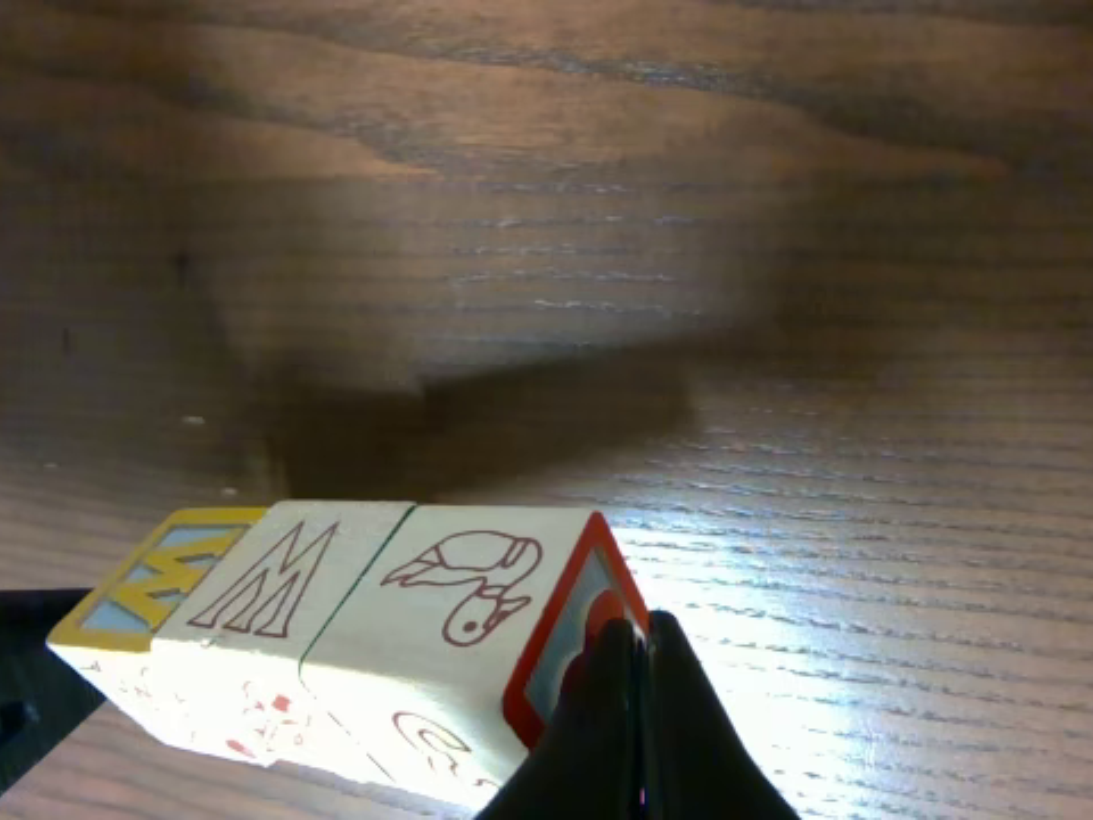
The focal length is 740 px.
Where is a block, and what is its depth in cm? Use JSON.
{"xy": [440, 659], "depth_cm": 8.5}
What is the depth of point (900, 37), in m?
0.122
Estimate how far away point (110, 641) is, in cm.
10.8
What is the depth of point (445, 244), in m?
0.145
